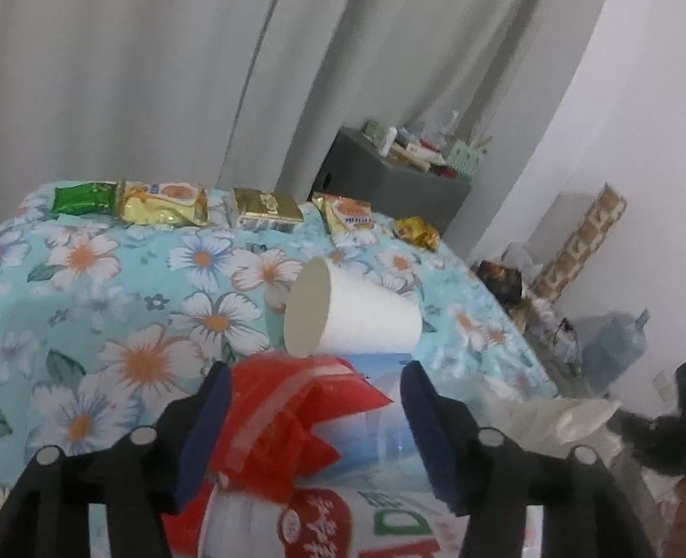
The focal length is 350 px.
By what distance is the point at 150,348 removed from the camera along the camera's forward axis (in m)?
0.171

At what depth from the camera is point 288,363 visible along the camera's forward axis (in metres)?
0.154

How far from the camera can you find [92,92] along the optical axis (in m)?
0.527

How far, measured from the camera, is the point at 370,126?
1.159 m

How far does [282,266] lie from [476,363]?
18.6cm

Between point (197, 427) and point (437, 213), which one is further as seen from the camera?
point (437, 213)

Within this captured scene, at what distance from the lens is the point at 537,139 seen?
3.813ft

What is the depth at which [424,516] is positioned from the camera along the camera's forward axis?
0.113 metres

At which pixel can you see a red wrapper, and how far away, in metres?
[290,425], 0.129 metres

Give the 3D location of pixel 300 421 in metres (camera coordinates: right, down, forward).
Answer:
(-0.017, 0.059, 0.134)

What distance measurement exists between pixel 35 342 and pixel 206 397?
0.142 metres

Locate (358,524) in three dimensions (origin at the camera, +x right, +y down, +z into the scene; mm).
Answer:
(8, 92, 106)

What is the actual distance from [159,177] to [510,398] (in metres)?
0.874

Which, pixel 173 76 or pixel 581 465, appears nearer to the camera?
pixel 581 465

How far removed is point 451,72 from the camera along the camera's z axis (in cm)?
116.8

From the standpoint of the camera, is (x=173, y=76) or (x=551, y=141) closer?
(x=173, y=76)

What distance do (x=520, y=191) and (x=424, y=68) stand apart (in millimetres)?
650

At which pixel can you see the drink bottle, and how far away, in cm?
(368, 538), 10.2 cm

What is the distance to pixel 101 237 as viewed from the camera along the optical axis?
217 mm
